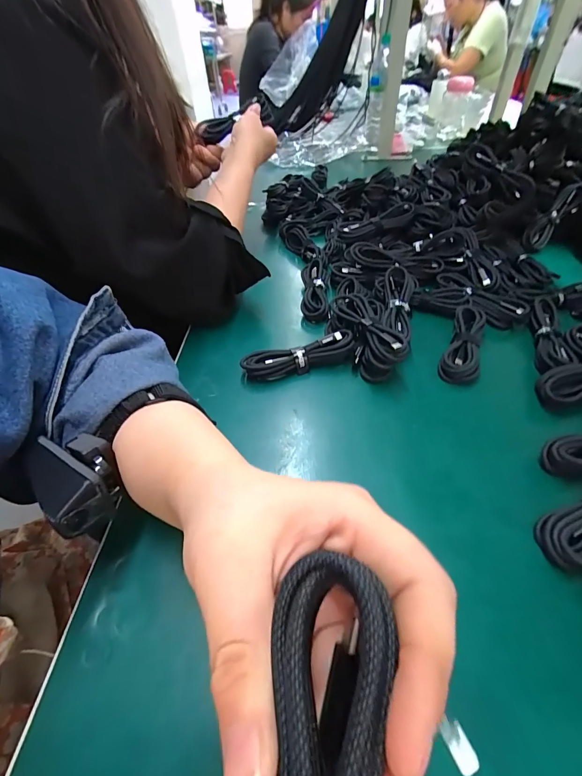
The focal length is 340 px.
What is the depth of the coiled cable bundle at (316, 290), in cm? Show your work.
Endpoints: (314, 257), (314, 324)
Physical span ≈ 8.6 cm
Span in pixels = 324 - 257 = 67 px
Distance = focal length × physical span / span in pixels = 340 × 8.6 / 67 = 43.6 cm
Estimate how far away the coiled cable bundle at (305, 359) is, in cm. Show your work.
Endpoints: (242, 372), (355, 344)
Physical span ≈ 11.9 cm
Span in pixels = √((355 - 242)² + (372 - 344)²) = 116 px
Distance = focal length × physical span / span in pixels = 340 × 11.9 / 116 = 34.9 cm
